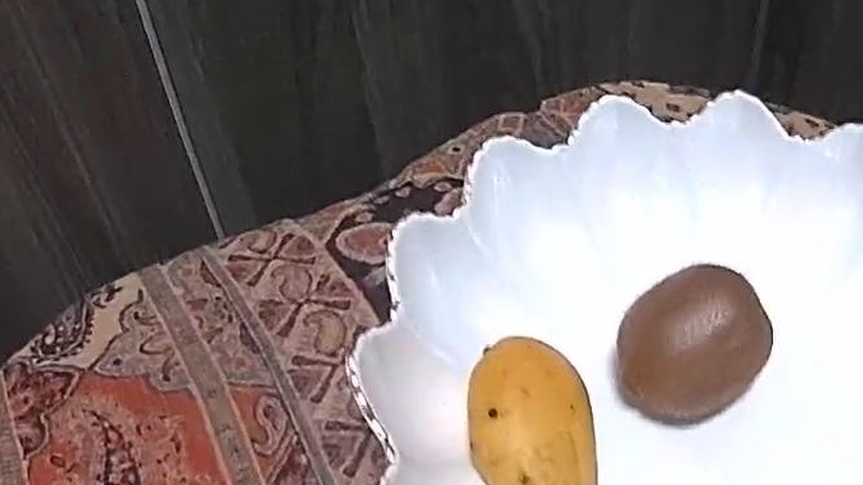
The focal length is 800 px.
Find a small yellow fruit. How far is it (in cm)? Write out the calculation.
Position in the image: (529, 408)
Opposite edges: (470, 438), (593, 429)
Size in pixels = √((593 − 470)² + (438 − 429)²) = 123 px
Physical size ≈ 4.6 cm
Depth = focal length × physical size ÷ size in pixels = 800 × 4.6 ÷ 123 = 29.9 cm
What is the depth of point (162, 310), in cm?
38.7
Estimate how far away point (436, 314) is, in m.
0.32
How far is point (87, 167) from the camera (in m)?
0.40
